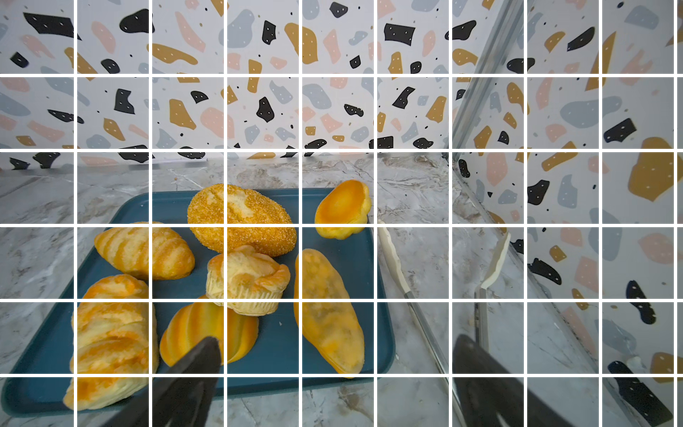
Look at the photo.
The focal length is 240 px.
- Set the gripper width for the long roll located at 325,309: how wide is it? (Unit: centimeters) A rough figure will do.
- For the long roll located at 325,309, the width is 6cm.
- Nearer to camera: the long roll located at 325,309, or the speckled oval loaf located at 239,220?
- Of the long roll located at 325,309 and the speckled oval loaf located at 239,220, nearest the camera position is the long roll.
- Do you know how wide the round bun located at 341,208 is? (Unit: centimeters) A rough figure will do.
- The round bun located at 341,208 has a width of 7cm.
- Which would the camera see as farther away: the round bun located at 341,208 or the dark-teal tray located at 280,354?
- Comparing the dark-teal tray located at 280,354 and the round bun located at 341,208, the more distant object is the round bun.
